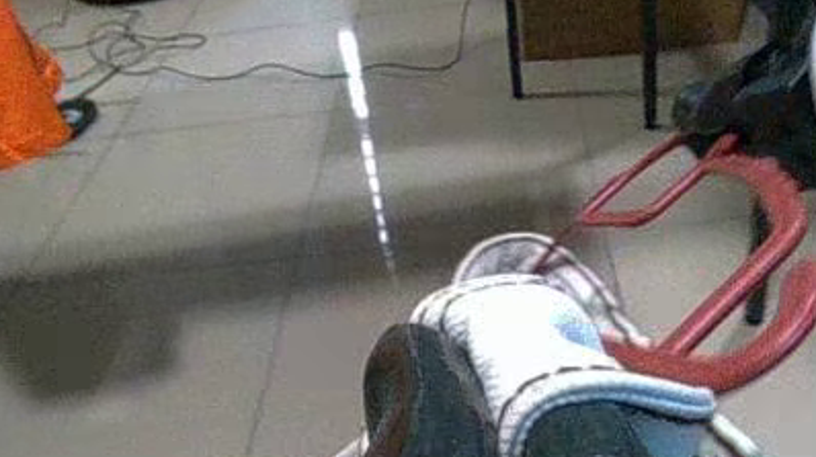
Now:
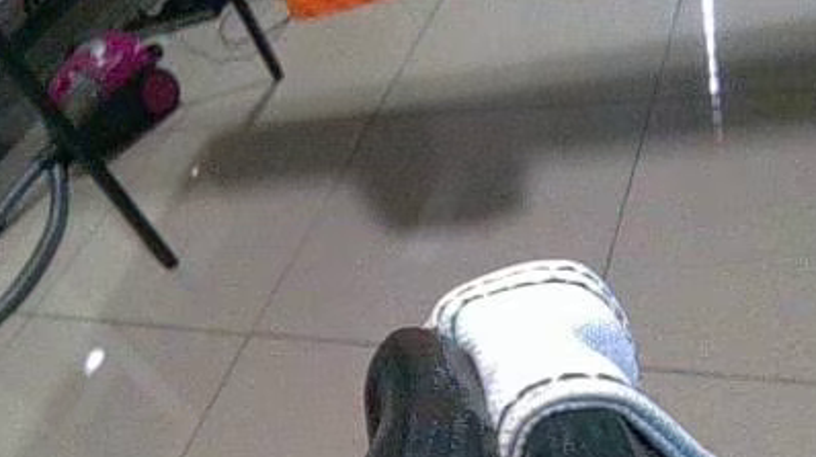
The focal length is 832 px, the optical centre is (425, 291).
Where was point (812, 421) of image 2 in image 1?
out of view
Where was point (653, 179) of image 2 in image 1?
[297, 331]
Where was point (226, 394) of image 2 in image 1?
out of view
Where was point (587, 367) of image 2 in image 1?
on the gripper
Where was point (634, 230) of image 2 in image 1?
[281, 381]
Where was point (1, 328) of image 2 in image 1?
out of view
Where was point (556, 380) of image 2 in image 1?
on the gripper
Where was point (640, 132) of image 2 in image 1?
[286, 288]
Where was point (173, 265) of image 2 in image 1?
out of view
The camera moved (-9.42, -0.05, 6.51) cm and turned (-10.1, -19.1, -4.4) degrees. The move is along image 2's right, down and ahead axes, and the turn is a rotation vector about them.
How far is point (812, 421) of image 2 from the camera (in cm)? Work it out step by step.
In image 1: out of view, so can't triangulate
Depth by eye ≈ 94.4 cm
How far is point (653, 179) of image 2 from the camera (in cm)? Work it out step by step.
In image 1: (297, 331)
Lens distortion: small
Corrected for the turn = (297, 331) rotated by (10.1, 19.1, 4.4) degrees = (581, 183)
Shift in x = 581 − 653 = -72 px
Pixels from centre = 581 − 425 = 156 px
Depth = (focal length × move right − pixels from centre × move ahead) / shift = (832 × (-9.42) − 156 × 6.51) / (-72) = (-7837.44 − 1015.56) / (-72) = -8853 / (-72) = 123.0 cm
